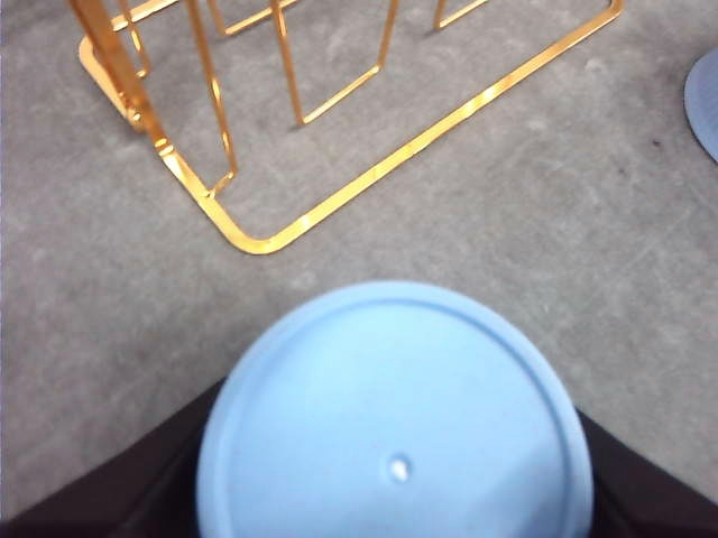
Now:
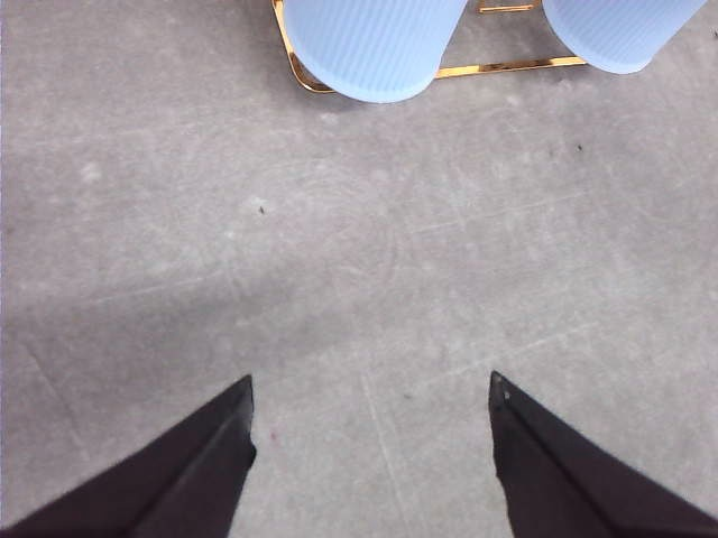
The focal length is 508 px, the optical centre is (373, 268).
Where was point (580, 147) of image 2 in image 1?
[656, 142]
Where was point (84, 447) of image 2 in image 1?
out of view
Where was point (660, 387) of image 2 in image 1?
out of view
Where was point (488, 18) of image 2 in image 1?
[455, 30]
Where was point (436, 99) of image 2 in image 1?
[436, 175]
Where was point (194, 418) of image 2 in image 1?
on the gripper
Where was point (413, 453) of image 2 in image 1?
out of view
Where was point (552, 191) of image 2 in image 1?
[650, 225]
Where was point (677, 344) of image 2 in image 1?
out of view
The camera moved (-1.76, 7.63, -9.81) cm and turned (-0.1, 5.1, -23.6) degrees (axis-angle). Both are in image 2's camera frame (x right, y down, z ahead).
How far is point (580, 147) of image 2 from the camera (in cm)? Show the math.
In image 1: (656, 142)
Lens distortion: small
Without the rotation = (656, 142) rotated by (0.1, -5.1, 23.6) degrees = (626, 256)
Parallax in y = 256 - 147 = 109 px
Pixels from centre = 256 - 268 = -12 px
Depth = (focal length * move down - pixels from centre * move ahead) / parallax = (508 * 7.63 - (-12) * (-9.81)) / 109 = (3876.04 - 117.72) / 109 = 3758.32 / 109 = 34.5 cm
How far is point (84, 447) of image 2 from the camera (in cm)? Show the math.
In image 1: out of view, so can't triangulate
Estimated depth: about 21.7 cm
